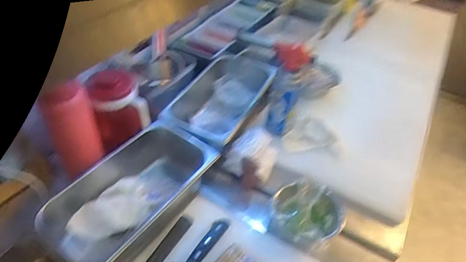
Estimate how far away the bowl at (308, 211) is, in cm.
68.8
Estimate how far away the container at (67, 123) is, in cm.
71.1
